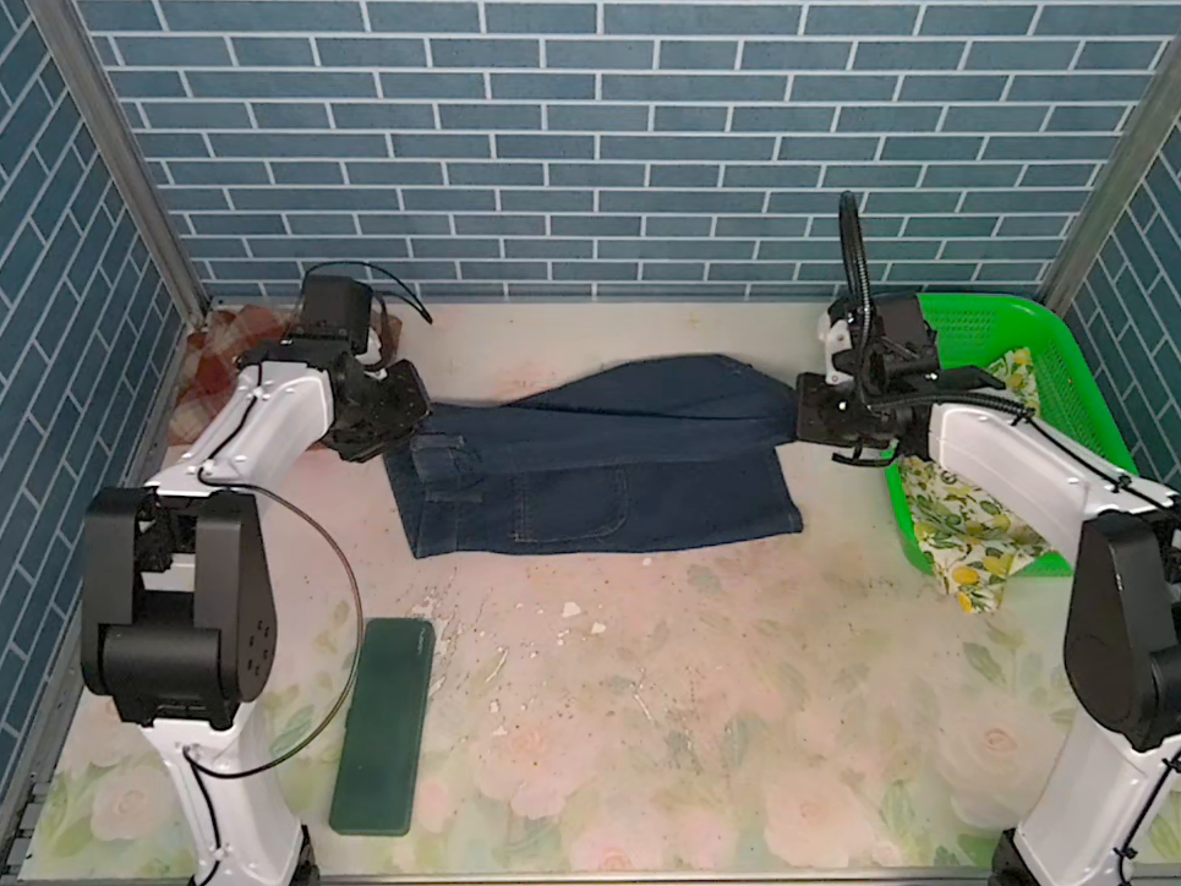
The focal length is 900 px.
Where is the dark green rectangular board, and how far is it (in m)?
(382, 728), 0.851 m
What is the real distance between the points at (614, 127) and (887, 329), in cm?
45.8
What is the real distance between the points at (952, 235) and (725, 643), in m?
0.64
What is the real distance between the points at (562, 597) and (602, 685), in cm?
10.4
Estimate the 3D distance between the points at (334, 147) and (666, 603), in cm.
66.2
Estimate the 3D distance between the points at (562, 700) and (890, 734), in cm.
31.9
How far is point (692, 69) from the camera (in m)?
1.01
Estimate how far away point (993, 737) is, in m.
0.87
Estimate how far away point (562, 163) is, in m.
1.11
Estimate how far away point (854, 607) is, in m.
0.96
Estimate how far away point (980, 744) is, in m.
0.86
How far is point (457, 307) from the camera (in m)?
1.26
